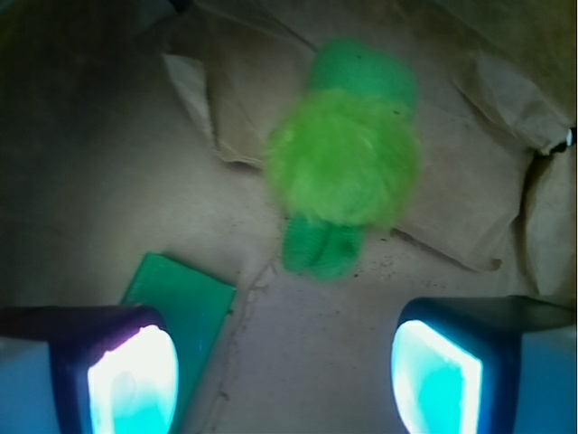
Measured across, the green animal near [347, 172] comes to 43 mm.
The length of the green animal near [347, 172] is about 73 mm.
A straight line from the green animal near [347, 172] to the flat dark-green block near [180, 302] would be 60 mm long.
